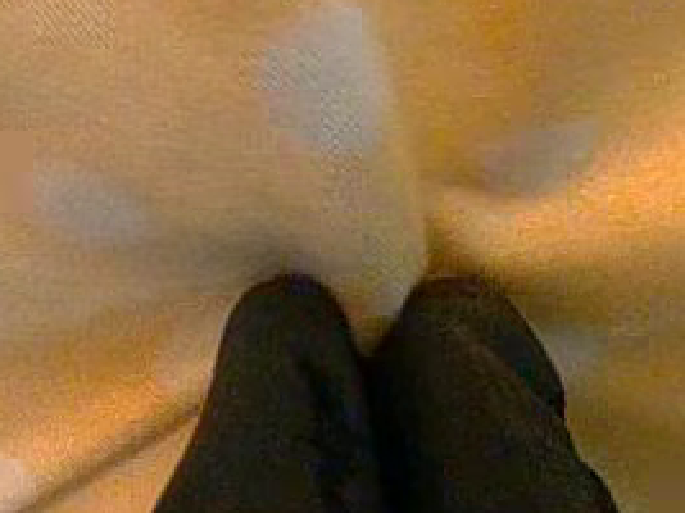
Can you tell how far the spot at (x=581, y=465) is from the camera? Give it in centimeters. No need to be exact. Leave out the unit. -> 7
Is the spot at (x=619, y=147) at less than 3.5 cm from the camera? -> no
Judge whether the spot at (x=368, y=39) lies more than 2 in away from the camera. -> yes
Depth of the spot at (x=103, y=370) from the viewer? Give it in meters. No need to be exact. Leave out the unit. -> 0.10
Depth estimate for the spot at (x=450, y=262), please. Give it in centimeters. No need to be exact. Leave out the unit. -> 9
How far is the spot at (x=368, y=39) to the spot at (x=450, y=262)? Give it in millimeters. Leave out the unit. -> 23
